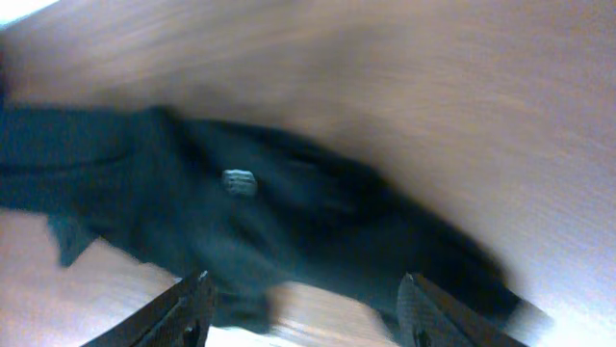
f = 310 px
how far in front of the tool tip is the black garment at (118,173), along the approach
Give it in centimeters. 22
What lateral offset separates the black garment from the gripper's fingertips? Give it in centimeters. 19 to the left
